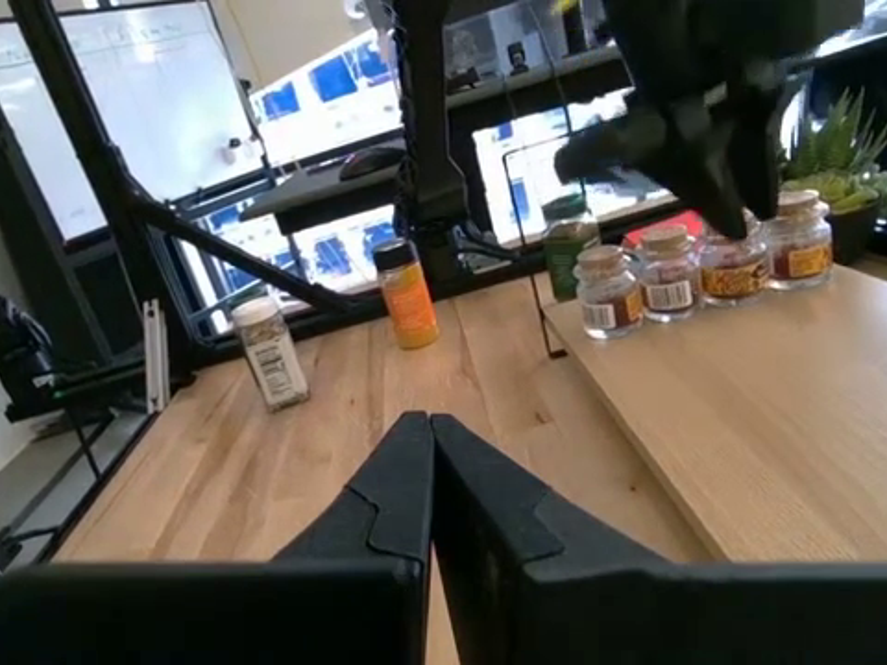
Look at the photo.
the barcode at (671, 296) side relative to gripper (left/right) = right
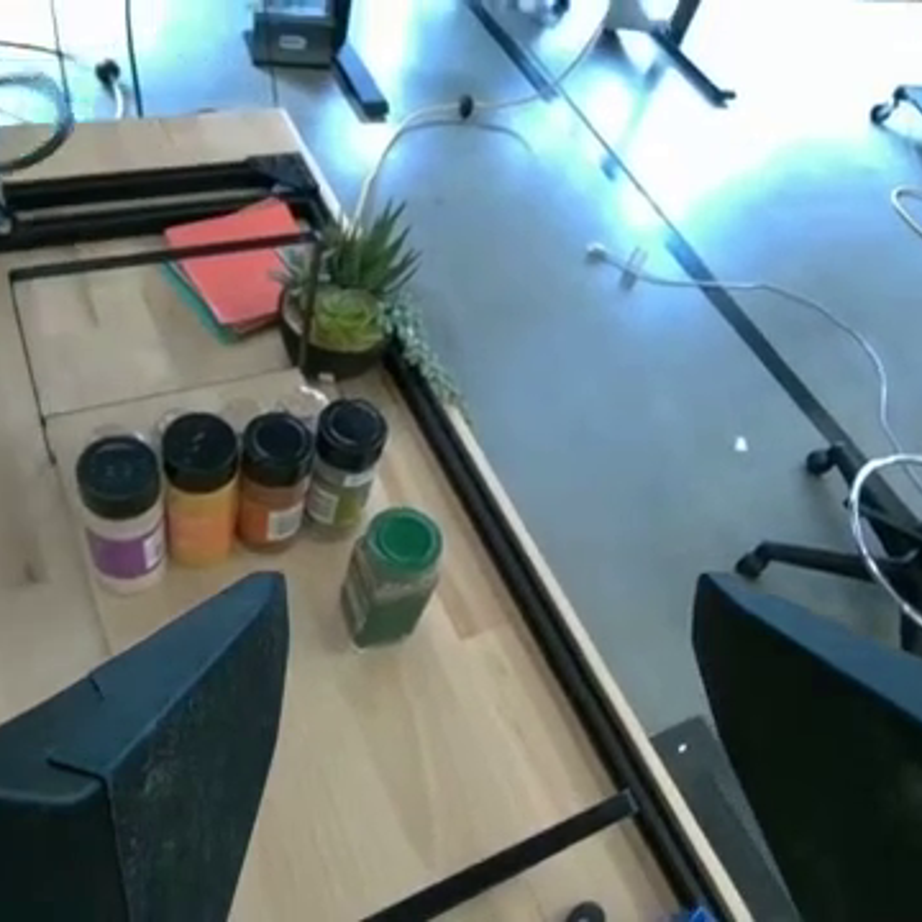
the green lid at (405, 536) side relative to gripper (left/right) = left
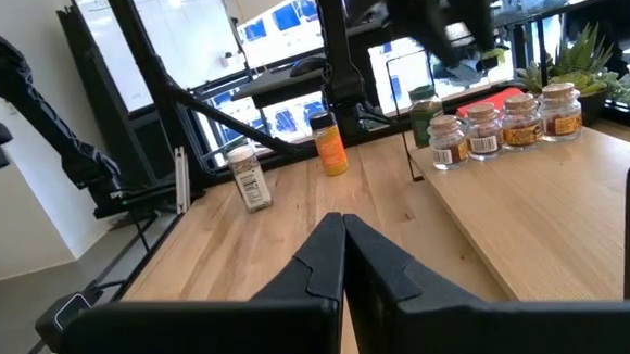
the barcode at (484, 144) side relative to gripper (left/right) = right
